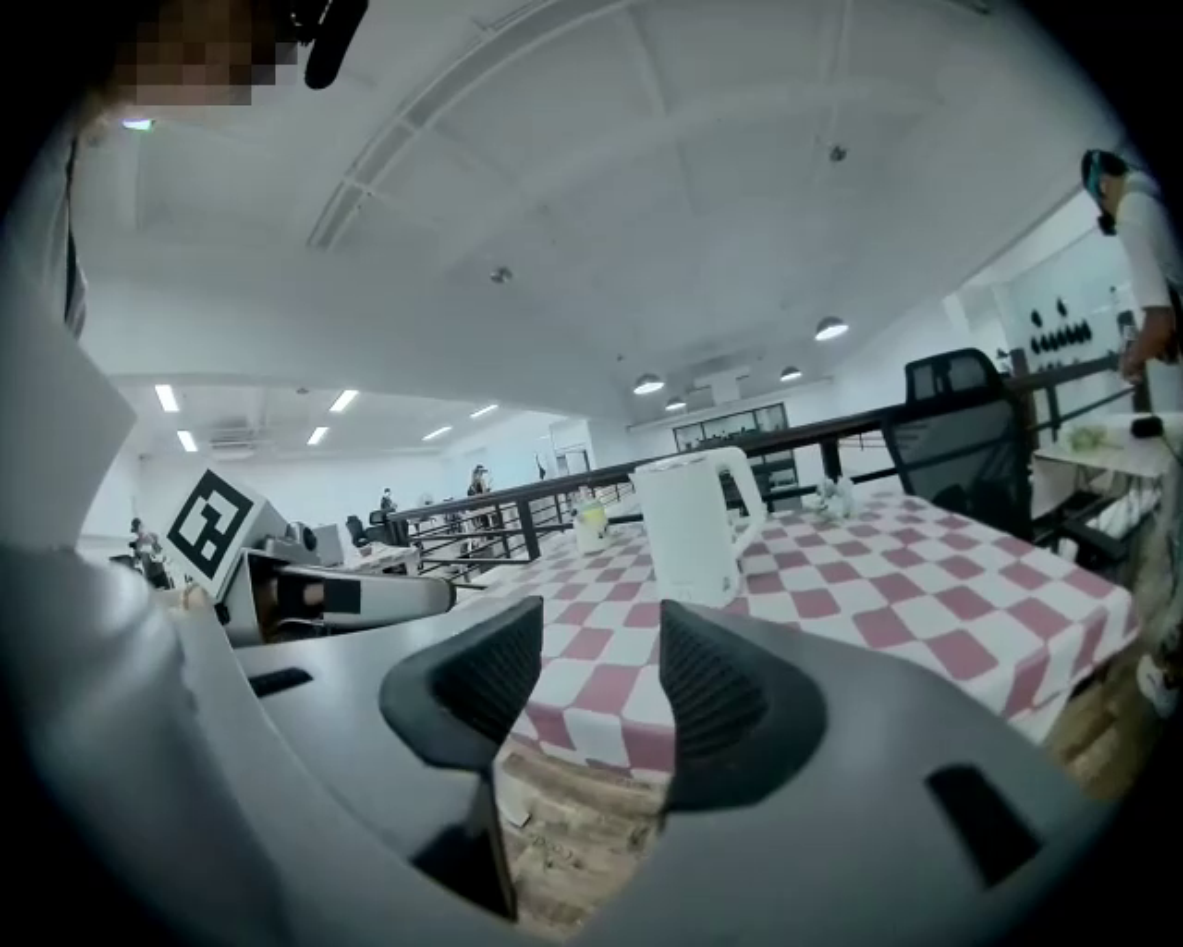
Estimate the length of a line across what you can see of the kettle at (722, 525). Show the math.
Real span ≈ 19.5 cm
Edges: (648, 543), (765, 515)
Apparent span = sqrt((765 - 648)^2 + (543 - 515)^2) = 120 px
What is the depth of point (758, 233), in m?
2.581
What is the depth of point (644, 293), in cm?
364.2
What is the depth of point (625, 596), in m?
0.538
